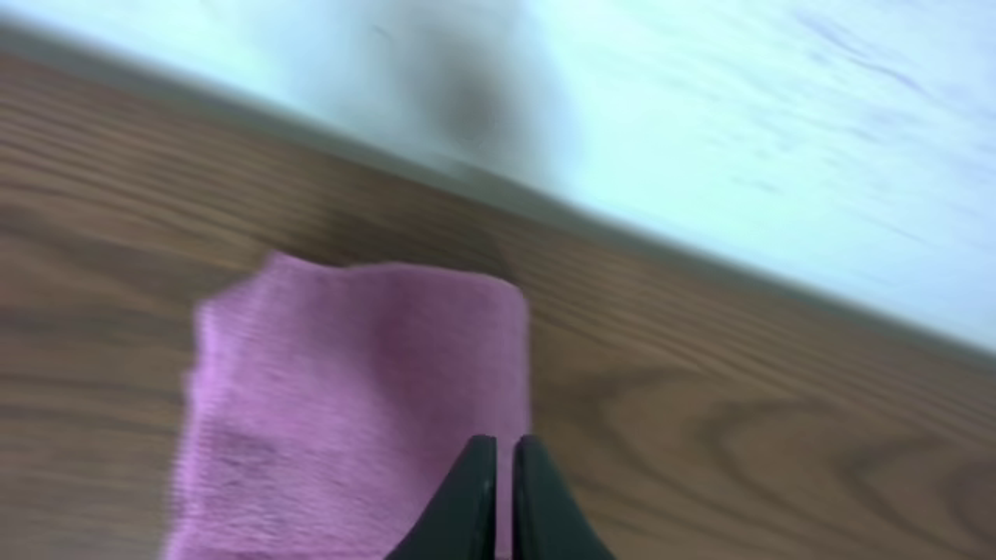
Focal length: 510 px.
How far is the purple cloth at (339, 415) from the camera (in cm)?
22.0
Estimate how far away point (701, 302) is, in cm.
33.0
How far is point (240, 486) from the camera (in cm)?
20.5
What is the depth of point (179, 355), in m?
0.233
